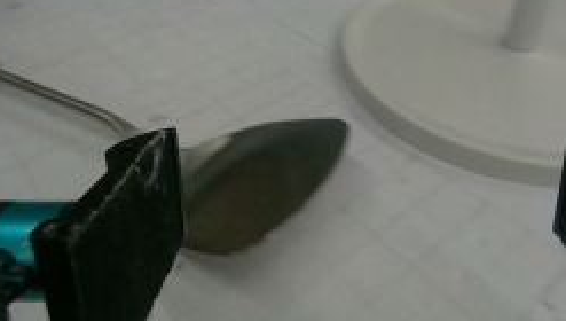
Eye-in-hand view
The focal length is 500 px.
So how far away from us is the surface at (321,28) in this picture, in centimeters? 32.2 cm
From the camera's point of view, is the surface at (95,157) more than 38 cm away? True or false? false
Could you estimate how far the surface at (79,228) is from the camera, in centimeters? 6.4 cm
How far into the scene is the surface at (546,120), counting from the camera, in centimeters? 22.7 cm
